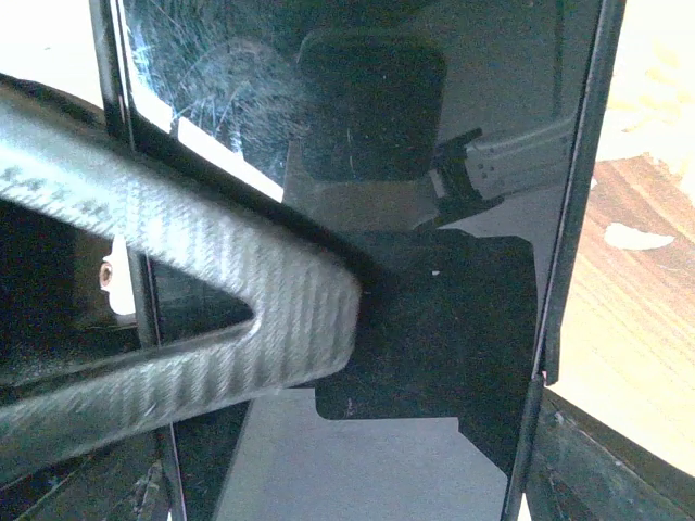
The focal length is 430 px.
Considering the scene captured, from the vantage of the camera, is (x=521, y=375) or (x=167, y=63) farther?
(x=521, y=375)

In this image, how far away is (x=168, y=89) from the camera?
6.3 cm

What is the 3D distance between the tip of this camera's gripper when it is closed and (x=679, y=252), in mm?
182

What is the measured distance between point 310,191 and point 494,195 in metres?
0.030

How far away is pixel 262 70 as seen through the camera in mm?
61

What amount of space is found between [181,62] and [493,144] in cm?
4.9

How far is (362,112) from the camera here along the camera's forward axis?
2.53 inches

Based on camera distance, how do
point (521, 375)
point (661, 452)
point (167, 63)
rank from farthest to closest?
point (661, 452)
point (521, 375)
point (167, 63)

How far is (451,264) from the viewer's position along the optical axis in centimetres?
7.4

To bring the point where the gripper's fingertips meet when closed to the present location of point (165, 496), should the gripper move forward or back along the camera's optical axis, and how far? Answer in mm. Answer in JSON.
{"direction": "back", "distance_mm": 19}

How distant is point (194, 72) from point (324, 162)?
2.3 cm

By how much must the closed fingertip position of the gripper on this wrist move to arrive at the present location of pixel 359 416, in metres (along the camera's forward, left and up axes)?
(-0.009, -0.002, 0.004)

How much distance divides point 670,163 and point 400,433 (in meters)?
0.167

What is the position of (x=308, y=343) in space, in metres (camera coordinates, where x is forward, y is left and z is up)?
(0.068, 0.006, -0.012)

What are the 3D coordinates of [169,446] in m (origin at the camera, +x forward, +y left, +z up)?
(0.074, 0.031, -0.032)

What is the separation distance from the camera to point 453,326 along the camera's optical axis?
0.078m

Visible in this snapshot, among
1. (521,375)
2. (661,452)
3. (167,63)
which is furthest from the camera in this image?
(661,452)

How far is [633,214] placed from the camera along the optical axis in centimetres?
19.4

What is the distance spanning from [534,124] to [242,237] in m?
0.048

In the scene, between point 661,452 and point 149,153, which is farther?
point 661,452

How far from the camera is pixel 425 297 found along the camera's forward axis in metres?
0.076

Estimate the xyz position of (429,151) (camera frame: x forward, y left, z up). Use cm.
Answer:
(6.7, -1.3, 1.8)

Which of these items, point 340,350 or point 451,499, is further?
point 451,499

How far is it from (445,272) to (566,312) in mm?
216

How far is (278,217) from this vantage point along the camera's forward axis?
68 millimetres

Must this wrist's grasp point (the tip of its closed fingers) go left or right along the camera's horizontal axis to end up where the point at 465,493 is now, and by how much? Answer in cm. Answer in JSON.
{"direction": "right", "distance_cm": 2.5}

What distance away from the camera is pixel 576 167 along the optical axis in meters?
0.070
